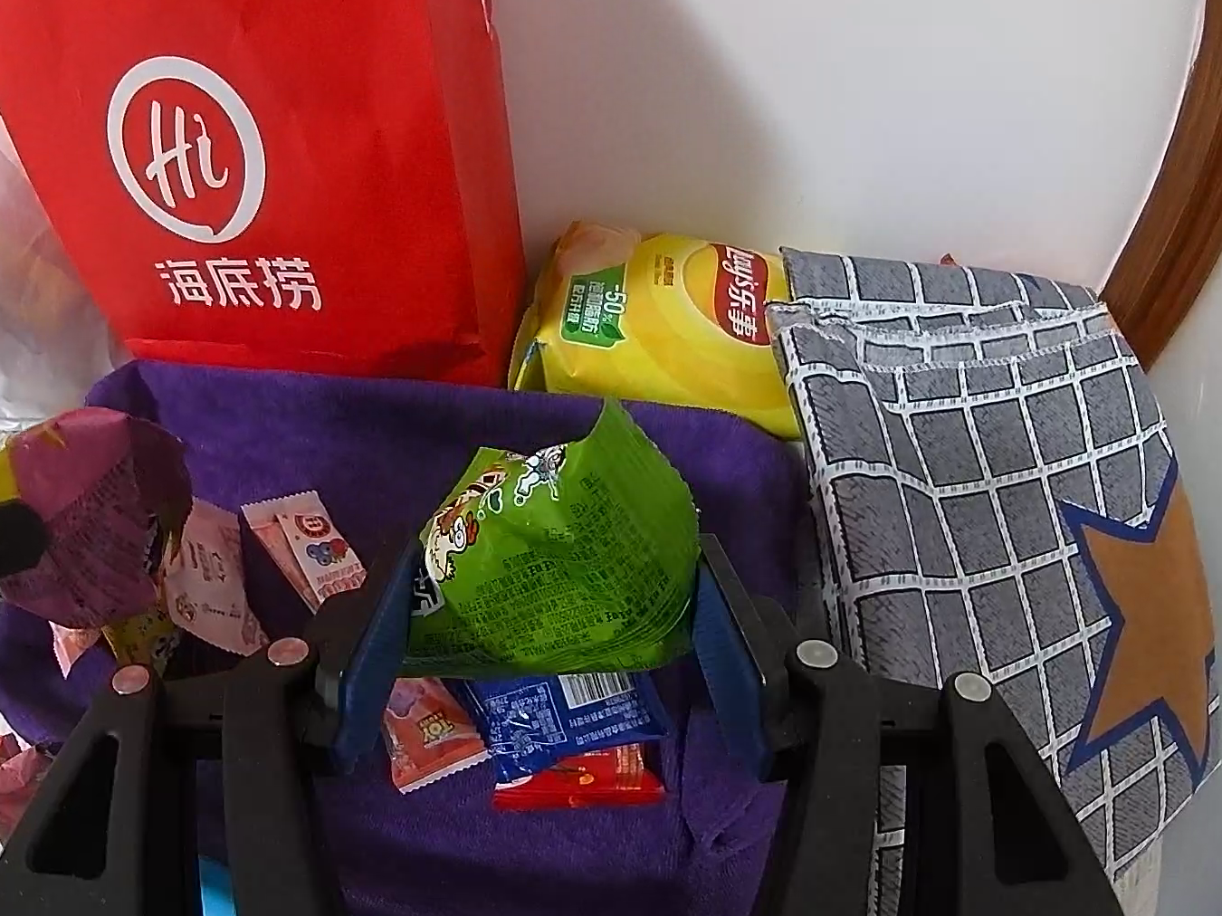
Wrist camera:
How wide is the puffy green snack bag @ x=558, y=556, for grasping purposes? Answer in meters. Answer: 0.051 meters
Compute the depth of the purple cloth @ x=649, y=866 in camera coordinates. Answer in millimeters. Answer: 136 millimeters
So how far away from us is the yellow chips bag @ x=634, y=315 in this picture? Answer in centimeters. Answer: 24.9 centimeters
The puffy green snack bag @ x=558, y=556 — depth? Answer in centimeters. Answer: 8.7 centimeters
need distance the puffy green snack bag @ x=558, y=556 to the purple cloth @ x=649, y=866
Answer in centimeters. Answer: 14.3 centimeters
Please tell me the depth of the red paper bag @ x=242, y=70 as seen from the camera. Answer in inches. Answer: 5.3 inches
